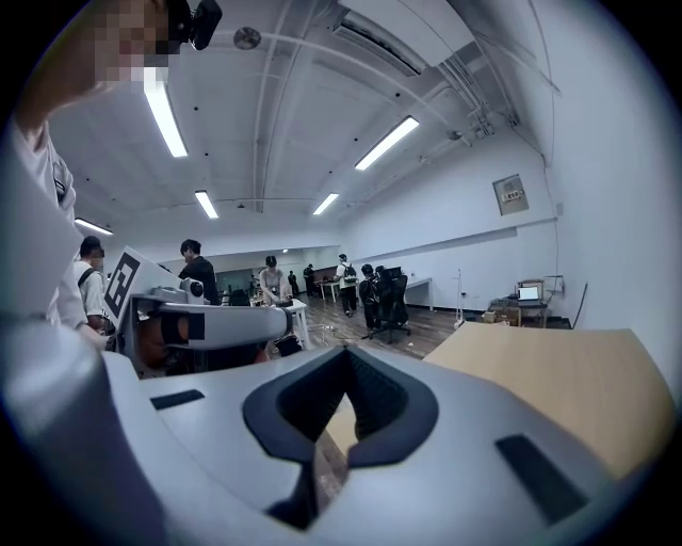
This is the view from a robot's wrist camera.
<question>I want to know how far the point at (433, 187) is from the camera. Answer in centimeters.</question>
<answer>282.6 cm</answer>
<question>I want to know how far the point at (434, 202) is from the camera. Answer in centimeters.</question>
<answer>288.8 cm</answer>
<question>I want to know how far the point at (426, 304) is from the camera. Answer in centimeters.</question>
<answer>344.8 cm</answer>
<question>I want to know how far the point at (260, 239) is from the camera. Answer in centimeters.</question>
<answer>470.8 cm</answer>
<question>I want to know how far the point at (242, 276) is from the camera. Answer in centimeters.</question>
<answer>484.2 cm</answer>
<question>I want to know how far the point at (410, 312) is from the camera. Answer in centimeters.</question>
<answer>341.5 cm</answer>
